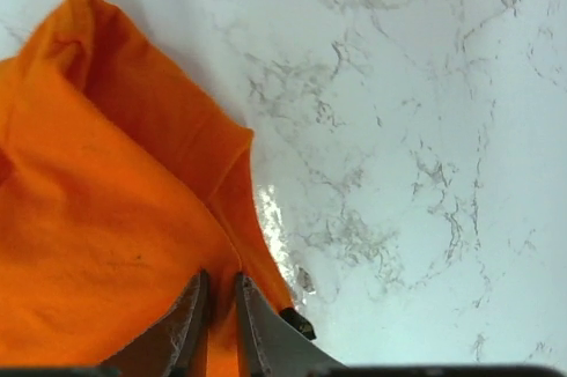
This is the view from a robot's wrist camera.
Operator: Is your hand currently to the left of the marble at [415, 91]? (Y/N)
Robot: Y
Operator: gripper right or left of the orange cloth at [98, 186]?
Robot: right
